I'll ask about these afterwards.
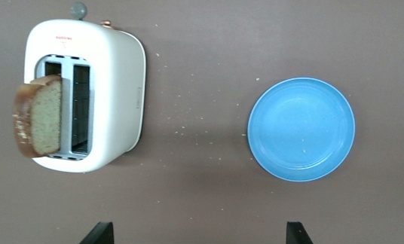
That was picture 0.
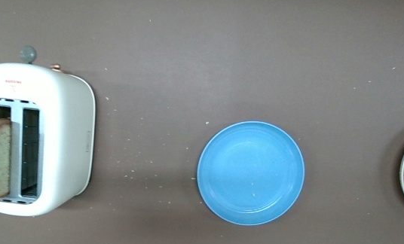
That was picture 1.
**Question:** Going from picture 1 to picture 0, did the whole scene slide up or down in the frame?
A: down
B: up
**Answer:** B

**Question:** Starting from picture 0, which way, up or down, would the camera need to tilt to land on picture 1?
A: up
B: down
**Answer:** A

